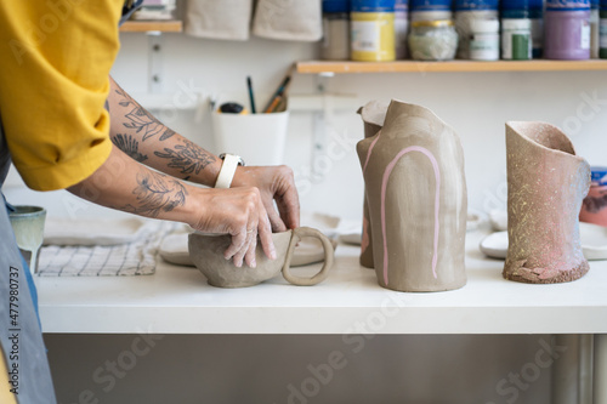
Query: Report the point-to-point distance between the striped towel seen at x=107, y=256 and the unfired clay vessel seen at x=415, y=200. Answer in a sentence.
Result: The estimated distance from the unfired clay vessel seen at x=415, y=200 to the striped towel seen at x=107, y=256 is 0.54 m.
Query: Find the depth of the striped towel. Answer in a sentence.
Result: The distance between the lens and the striped towel is 1.84 m.
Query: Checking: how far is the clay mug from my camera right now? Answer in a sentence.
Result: The distance from the camera to the clay mug is 1.62 m.
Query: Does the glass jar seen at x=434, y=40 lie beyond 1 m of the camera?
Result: Yep
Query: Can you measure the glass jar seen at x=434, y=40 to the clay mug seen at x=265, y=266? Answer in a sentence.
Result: The segment joining the glass jar seen at x=434, y=40 and the clay mug seen at x=265, y=266 has a length of 0.60 m.
